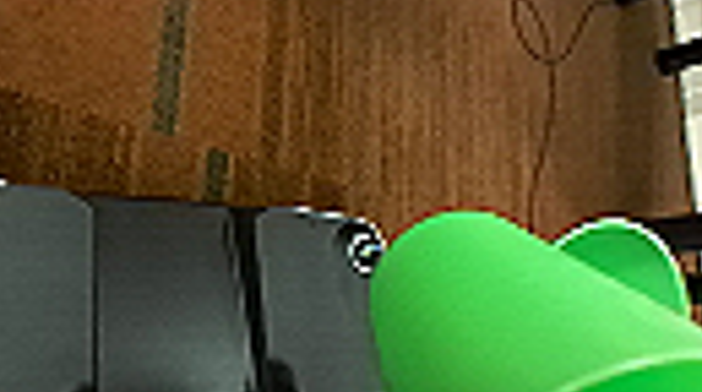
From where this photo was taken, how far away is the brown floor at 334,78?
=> It's 1134 millimetres away.
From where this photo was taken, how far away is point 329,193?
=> It's 1068 millimetres away.
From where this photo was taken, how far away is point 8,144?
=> It's 672 millimetres away.
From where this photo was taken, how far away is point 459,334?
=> It's 127 millimetres away.
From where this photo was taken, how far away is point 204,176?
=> It's 867 millimetres away.
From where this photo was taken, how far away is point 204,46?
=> It's 911 millimetres away.
